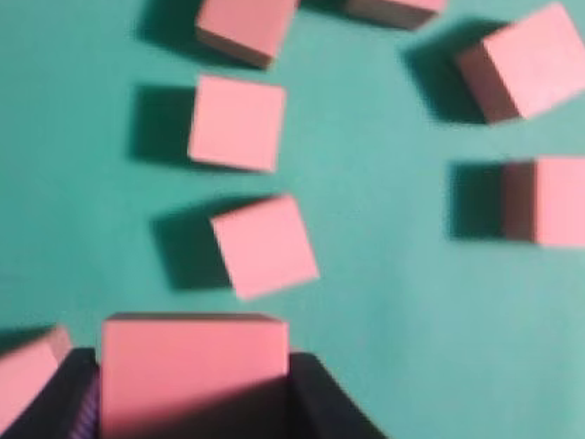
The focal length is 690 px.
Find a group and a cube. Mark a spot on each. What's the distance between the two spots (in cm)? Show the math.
Group: pixel (236, 123), depth ≈ 24.5 cm
Cube: pixel (191, 415), depth ≈ 10.9 cm
Offset across the image ≈ 6.2 cm
Depth offset = 24.5 − 10.9 = 13.6 cm
Distance = √(offset across the image² + depth offset²) = √(6.2² + 13.6²) = 14.9 cm
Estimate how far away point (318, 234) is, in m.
0.274
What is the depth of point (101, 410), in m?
0.109
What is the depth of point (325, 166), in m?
0.274
